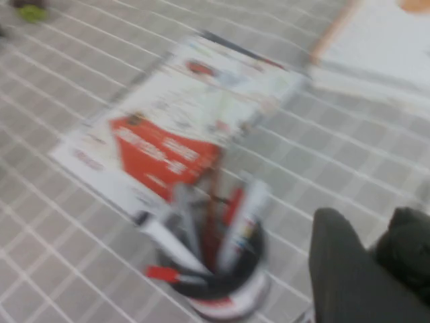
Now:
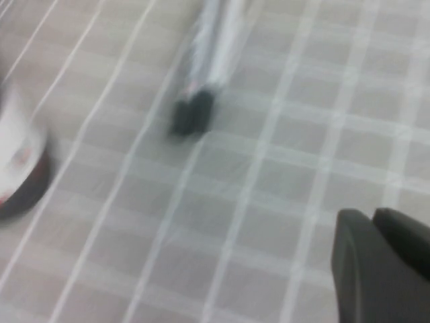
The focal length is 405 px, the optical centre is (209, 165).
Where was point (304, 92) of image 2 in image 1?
out of view
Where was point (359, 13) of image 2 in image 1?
out of view
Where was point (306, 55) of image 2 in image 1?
out of view
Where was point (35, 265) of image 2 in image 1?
out of view
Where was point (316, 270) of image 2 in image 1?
out of view
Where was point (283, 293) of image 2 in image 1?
out of view
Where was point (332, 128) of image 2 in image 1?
out of view
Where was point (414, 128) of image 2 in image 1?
out of view
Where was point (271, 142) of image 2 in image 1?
out of view
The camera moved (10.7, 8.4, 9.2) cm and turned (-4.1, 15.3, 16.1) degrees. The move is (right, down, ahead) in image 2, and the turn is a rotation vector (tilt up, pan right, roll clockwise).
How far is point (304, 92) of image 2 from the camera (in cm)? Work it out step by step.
Same point in image 1: out of view, so can't triangulate
Depth ≈ 33.2 cm
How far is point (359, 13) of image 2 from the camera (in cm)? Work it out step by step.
Same point in image 1: out of view, so can't triangulate
Depth ≈ 36.2 cm
